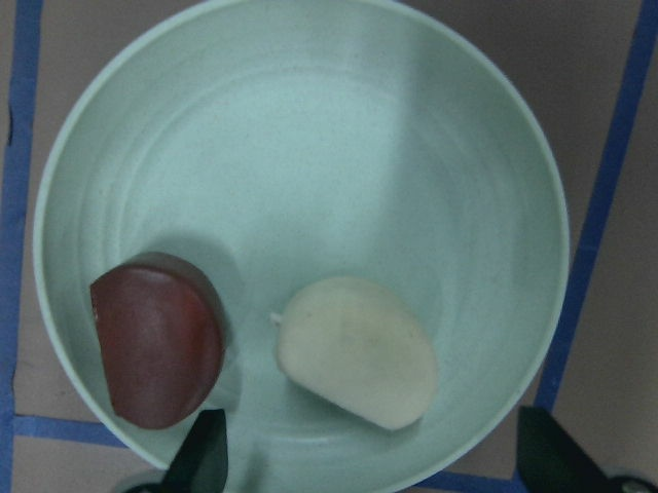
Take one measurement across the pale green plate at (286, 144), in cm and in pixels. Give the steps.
Real size ≈ 19.8 cm
Edge pixels: (34, 246), (568, 246)
Size in pixels = 568 - 34 = 534 px
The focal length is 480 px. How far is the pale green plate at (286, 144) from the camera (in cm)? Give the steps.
Distance from the camera = focal length · real size / size in pixels = 480 · 19.8 / 534 = 17.8 cm
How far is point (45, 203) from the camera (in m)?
0.168
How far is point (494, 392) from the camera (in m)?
0.198
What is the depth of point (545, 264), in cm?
18.8
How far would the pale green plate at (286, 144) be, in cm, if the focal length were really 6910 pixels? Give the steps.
Distance from the camera = focal length · real size / size in pixels = 6910 · 19.8 / 534 = 256.2 cm
